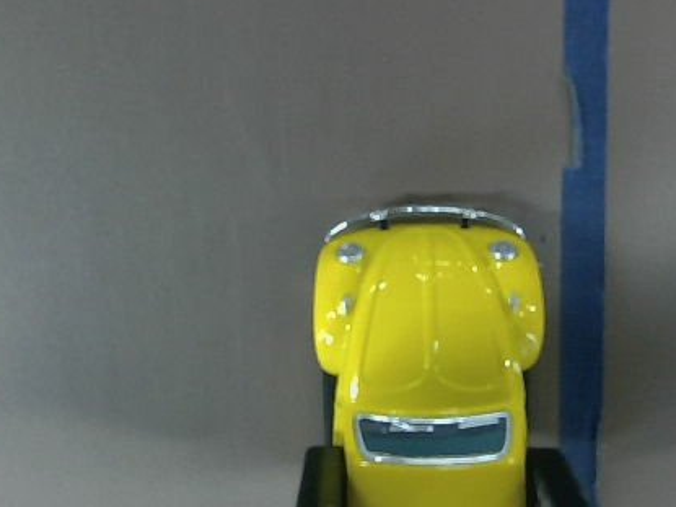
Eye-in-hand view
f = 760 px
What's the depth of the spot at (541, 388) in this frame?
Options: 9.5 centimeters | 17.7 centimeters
17.7 centimeters
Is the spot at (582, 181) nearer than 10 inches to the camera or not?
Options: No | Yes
Yes
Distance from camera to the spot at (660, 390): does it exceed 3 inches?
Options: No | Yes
Yes
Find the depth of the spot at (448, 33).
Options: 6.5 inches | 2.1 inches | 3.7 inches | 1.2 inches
6.5 inches
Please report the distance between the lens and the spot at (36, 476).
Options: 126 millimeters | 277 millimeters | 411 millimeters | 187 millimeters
187 millimeters
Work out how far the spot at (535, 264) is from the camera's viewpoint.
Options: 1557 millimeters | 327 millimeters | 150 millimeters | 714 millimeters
150 millimeters
